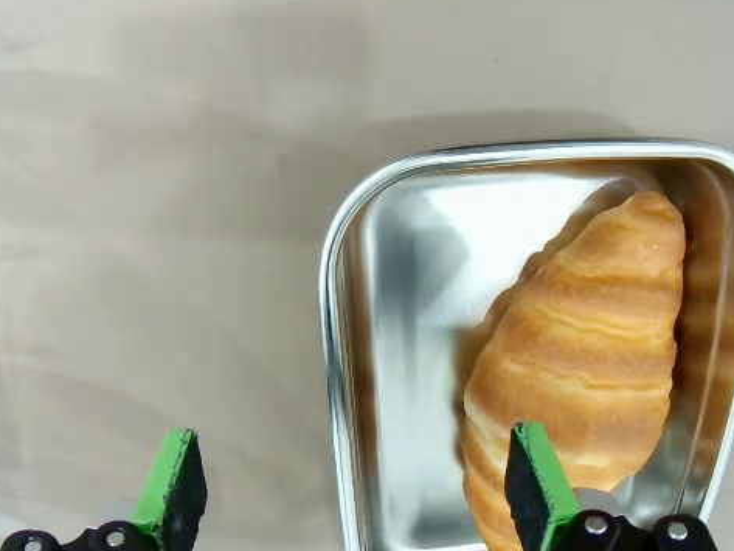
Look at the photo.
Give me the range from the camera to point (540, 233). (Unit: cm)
It's 18.4 centimetres away.
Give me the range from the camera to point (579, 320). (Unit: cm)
It's 16.2 centimetres away.
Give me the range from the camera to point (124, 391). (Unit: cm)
It's 19.7 centimetres away.
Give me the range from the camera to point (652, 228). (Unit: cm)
It's 15.8 centimetres away.
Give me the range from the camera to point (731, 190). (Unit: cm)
It's 13.3 centimetres away.
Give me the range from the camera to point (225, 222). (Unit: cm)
It's 18.0 centimetres away.
